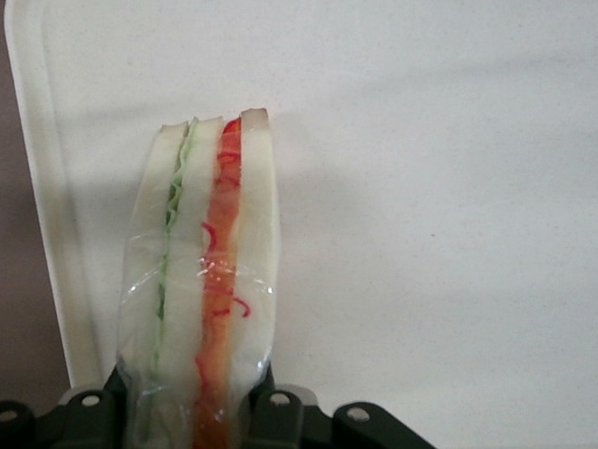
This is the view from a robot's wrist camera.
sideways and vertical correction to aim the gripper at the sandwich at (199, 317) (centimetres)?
Right by 0.3 cm, then up by 3.1 cm
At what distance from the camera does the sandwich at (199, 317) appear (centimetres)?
Roughly 12.6 cm
